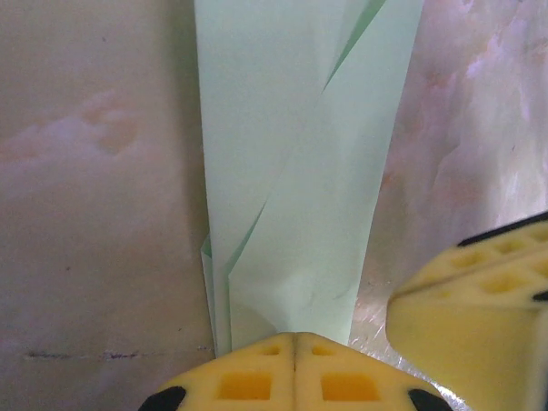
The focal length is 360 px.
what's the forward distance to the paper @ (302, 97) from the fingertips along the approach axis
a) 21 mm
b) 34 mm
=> a
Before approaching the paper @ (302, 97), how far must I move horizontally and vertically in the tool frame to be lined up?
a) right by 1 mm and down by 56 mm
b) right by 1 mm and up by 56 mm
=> b
